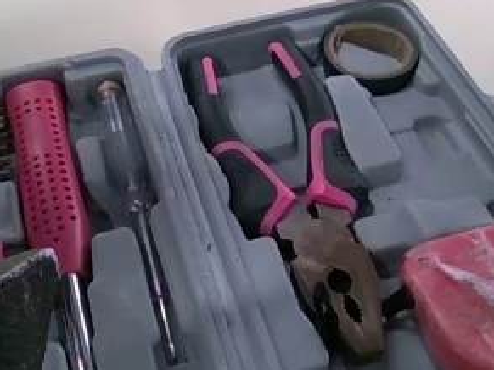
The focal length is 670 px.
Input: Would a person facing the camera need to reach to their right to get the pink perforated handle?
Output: yes
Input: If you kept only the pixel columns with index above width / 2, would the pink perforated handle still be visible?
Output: no
